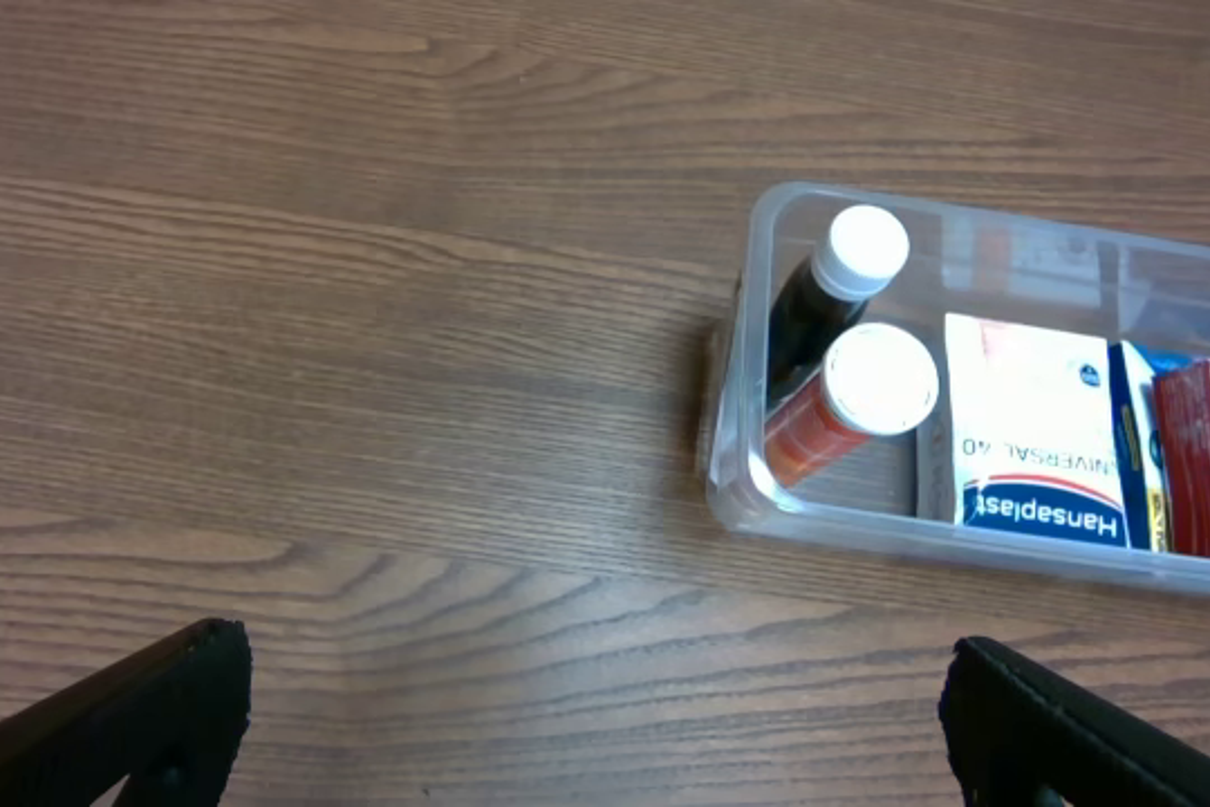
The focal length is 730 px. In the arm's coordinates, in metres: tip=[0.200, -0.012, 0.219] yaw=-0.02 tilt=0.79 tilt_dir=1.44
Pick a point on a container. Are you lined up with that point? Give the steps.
Container: pixel (1186, 299)
Spot straight below the gripper: (529, 654)
Gap right in the image ≈ 0.273 m
Gap up in the image ≈ 0.147 m
Image right, in the arm's axes = (cos(yaw), sin(yaw)) = (cos(-0.02), sin(-0.02)) = (1.000, -0.020)
Image up, in the arm's axes = (-sin(yaw), cos(yaw)) = (0.020, 1.000)
Move = gap right × image right + gap up × image up = 0.273 × (1.000, -0.020) + 0.147 × (0.020, 1.000) = (0.276, 0.142) m
Target = tip + move = (0.200, -0.012) + (0.276, 0.142) = (0.476, 0.130) m
Length of the move = √(0.276² + 0.142²) = 0.310 m
Lined up (within 0.02 m)? 0.310 ≥ 0.02, so no
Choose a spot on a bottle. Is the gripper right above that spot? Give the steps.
Bottle: pixel (852, 265)
Spot straight below the gripper: (529, 654)
Gap right in the image ≈ 0.103 m
Gap up in the image ≈ 0.130 m
Image right, in the arm's axes = (cos(yaw), sin(yaw)) = (cos(-0.02), sin(-0.02)) = (1.000, -0.020)
Image up, in the arm's axes = (-sin(yaw), cos(yaw)) = (0.020, 1.000)
Move = gap right × image right + gap up × image up = 0.103 × (1.000, -0.020) + 0.130 × (0.020, 1.000) = (0.106, 0.128) m
Target = tip + move = (0.200, -0.012) + (0.106, 0.128) = (0.306, 0.116) m
Length of the move = √(0.106² + 0.128²) = 0.166 m
Lined up (within 0.02 m)? 0.166 ≥ 0.02, so no
